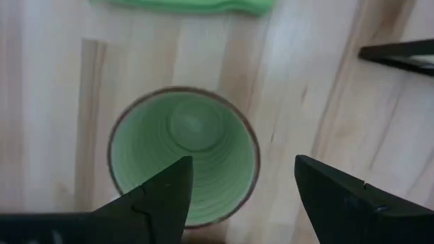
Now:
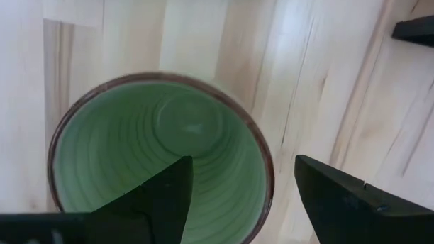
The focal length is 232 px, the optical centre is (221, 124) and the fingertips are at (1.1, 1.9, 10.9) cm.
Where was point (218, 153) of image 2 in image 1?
[219, 146]
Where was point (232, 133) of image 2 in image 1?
[231, 130]
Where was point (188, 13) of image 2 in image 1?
[198, 35]
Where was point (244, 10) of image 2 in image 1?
[242, 33]
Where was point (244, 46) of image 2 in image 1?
[241, 62]
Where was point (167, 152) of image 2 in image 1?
[178, 146]
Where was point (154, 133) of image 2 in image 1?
[168, 131]
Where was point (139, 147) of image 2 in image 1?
[157, 142]
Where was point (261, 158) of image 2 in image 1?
[254, 147]
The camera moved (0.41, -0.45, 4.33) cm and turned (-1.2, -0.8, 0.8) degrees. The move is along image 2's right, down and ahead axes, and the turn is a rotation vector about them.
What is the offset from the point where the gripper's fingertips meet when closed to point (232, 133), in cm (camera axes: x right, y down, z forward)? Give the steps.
Match in image 1: (231, 130)
Lens distortion: small
With the camera's turn undone = (231, 130) rotated by (1.2, 0.8, -0.8) degrees = (234, 125)
Disparity in y = 125 - 133 = -8 px, too small to triangulate
Estimated depth: about 18.1 cm
Right of the camera = (x - centre x) * depth / focal length = (232 - 221) * 18.1 / 232 = 0.9 cm
Down from the camera = (y - centre y) * depth / focal length = (133 - 124) * 18.1 / 232 = 0.7 cm
Offset = (right, down, depth) - fingertips = (0.9, 0.7, 18.1) - (1.1, 1.9, 10.9) = (-0.2, -1.2, 7.2) cm
Between the fingers? no
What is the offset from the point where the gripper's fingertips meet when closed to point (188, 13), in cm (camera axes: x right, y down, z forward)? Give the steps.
Match in image 1: (198, 35)
Lens distortion: small
With the camera's turn undone = (198, 35) rotated by (1.2, 0.8, -0.8) degrees = (200, 30)
Disparity in y = 30 - 13 = 17 px
Pixels from centre = 30 - 124 = -94 px
Depth = (focal length * move down - pixels from centre * move ahead) / disparity = (232 * (-0.45) - (-94) * 4.33) / 17 = (-104.4 - (-407.02)) / 17 = 302.62 / 17 = 17.8 cm
Right of the camera = (x - centre x) * depth / focal length = (188 - 221) * 17.8 / 232 = -2.5 cm
Down from the camera = (y - centre y) * depth / focal length = (13 - 124) * 17.8 / 232 = -8.5 cm
Offset = (right, down, depth) - fingertips = (-2.5, -8.5, 17.8) - (1.1, 1.9, 10.9) = (-3.6, -10.4, 6.9) cm
Between the fingers? no
